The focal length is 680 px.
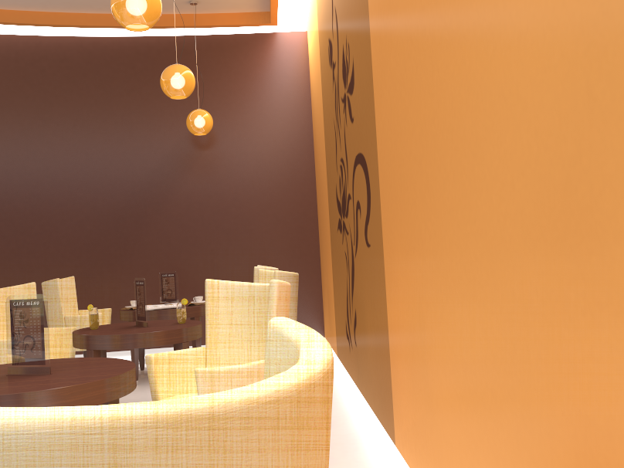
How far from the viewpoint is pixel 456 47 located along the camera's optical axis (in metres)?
2.06

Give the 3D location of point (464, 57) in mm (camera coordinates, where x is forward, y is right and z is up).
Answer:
(1987, 440, 510)

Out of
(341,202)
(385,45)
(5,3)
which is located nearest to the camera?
(385,45)

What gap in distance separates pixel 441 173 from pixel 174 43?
21.3 feet

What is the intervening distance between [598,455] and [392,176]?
204 cm

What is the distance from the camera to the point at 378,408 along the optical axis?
409cm

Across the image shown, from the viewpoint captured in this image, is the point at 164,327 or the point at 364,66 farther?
the point at 164,327

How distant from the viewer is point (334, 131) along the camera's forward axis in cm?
578

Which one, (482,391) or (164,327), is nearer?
(482,391)

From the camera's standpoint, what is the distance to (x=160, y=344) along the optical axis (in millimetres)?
4320

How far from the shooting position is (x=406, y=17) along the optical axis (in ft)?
8.93

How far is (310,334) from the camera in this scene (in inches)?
42.4

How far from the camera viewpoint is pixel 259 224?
8.16 m

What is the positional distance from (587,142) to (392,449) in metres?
2.94

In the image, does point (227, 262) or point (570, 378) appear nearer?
point (570, 378)

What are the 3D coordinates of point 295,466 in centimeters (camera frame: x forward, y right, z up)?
(79, -2, -27)

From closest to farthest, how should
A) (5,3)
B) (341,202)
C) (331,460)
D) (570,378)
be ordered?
(570,378) < (331,460) < (341,202) < (5,3)

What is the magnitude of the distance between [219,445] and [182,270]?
750 cm

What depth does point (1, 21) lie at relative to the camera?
7.44 meters

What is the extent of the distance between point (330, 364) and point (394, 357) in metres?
2.60

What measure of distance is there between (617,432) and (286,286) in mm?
1907

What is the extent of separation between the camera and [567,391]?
4.66 ft

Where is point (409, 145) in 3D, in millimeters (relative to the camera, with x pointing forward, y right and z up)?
(2803, 398, 361)
